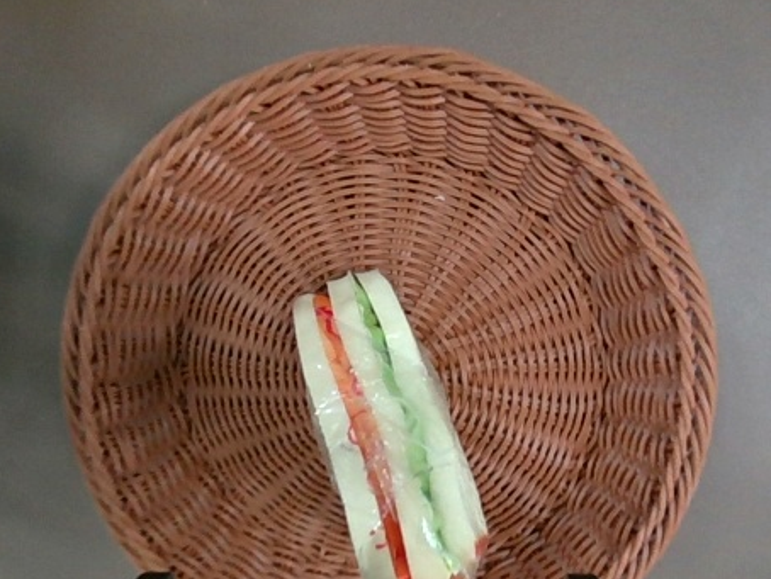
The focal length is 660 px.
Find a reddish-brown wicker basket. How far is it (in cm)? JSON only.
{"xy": [556, 213], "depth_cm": 30.6}
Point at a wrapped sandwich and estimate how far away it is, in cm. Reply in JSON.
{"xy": [386, 442], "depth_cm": 25.8}
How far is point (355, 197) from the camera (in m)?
0.315
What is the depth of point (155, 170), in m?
0.279
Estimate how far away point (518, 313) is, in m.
0.318
